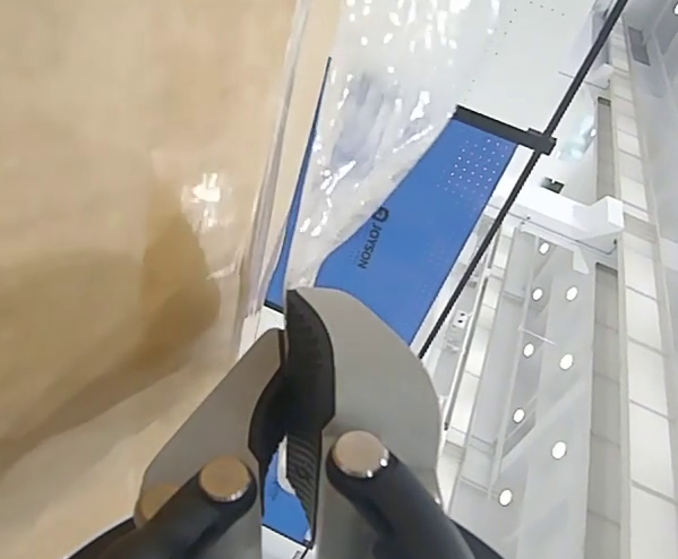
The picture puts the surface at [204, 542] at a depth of 7.2 cm.
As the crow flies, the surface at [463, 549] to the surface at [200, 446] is 4.4 cm.
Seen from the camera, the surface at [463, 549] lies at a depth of 7.1 cm.
